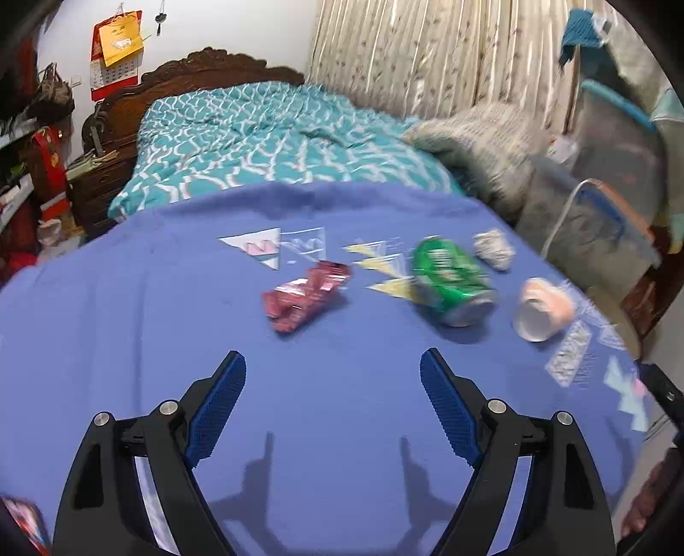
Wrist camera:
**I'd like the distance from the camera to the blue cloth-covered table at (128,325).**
Around 19.7 cm

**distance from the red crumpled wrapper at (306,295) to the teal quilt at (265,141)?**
Around 79.7 cm

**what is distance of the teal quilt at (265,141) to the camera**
Around 79.9 cm

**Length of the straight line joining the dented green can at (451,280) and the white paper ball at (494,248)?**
Around 17.7 cm

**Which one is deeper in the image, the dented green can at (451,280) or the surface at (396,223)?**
The surface at (396,223)

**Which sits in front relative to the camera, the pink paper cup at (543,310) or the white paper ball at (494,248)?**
The pink paper cup

